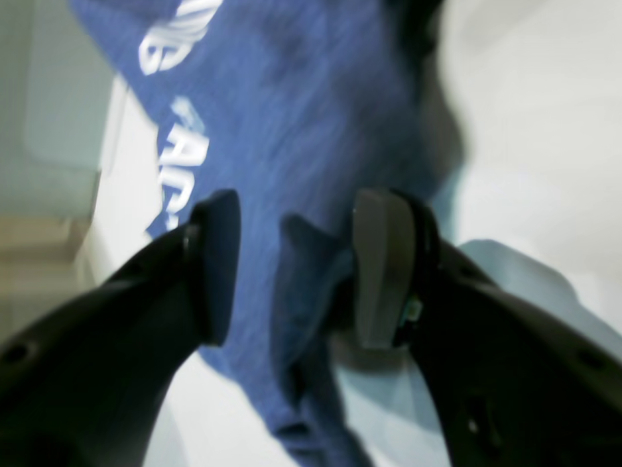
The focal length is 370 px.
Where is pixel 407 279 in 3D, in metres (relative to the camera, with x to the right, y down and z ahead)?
(0.022, 0.010, 0.082)

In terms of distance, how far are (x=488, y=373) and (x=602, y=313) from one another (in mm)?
57

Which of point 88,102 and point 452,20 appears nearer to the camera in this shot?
point 452,20

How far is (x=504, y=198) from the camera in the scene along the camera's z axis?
12.2 cm

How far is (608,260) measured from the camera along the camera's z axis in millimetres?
99

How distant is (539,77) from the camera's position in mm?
115

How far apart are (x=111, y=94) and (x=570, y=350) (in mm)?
635

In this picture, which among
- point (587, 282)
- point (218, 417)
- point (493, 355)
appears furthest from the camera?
point (218, 417)

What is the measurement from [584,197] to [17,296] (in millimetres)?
743

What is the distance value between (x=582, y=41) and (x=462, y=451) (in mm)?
117

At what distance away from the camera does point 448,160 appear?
0.14 meters

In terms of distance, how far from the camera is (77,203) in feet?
1.99

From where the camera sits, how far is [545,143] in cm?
11.3

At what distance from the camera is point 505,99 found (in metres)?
0.12

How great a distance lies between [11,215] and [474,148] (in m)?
0.68

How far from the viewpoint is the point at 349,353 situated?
17.8cm

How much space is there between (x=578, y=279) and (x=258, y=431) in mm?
214

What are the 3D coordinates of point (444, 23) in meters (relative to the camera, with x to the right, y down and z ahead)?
(0.052, -0.082, 0.142)

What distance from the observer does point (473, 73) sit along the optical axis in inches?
5.22

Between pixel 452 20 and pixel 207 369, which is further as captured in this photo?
pixel 207 369

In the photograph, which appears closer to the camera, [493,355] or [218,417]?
[493,355]

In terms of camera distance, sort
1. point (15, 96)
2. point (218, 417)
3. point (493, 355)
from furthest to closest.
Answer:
point (15, 96) > point (218, 417) > point (493, 355)

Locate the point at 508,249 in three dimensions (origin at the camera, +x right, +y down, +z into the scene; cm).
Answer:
(6.6, 0.5, 12.1)
